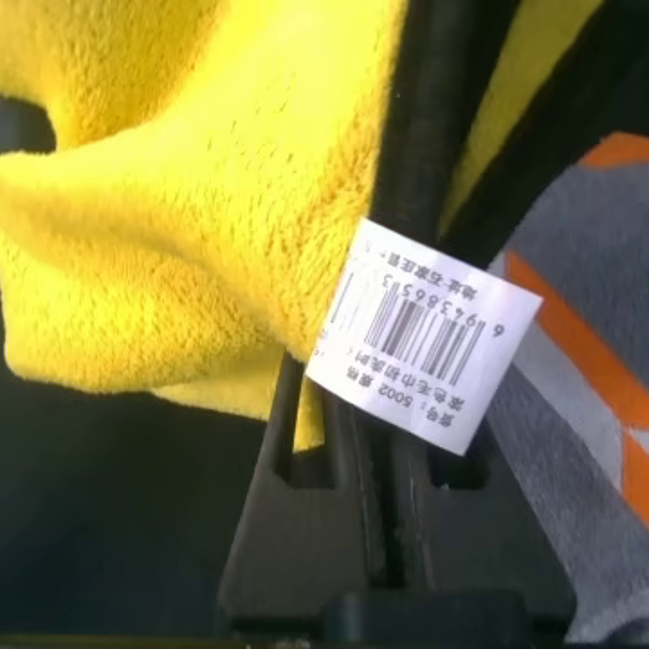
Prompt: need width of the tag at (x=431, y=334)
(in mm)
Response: 25

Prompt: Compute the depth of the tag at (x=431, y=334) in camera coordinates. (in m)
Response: 0.077

